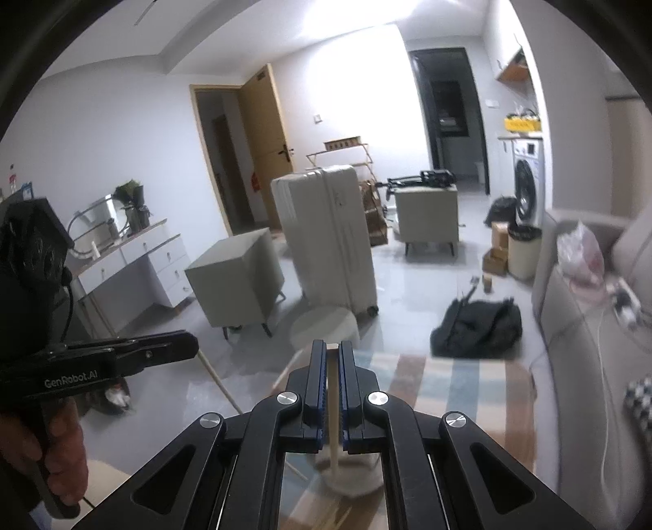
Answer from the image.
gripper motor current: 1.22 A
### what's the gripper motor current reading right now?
the gripper motor current is 1.22 A.

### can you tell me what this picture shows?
it's a wide-angle view of a bright, cluttered living room with a black gripper in front and a pale suitcase standing in the middle of the floor.

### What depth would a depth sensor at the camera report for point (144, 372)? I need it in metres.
1.14

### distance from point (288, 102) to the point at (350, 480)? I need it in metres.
3.29

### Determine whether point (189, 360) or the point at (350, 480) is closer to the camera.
point at (350, 480)

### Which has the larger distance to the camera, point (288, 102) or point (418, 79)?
point (288, 102)

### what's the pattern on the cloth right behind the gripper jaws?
wide stripes in brown, blue and cream

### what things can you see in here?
there's a big pale suitcase, a white desk, a sofa, a washing machine, a black bag on the floor and some boxes.

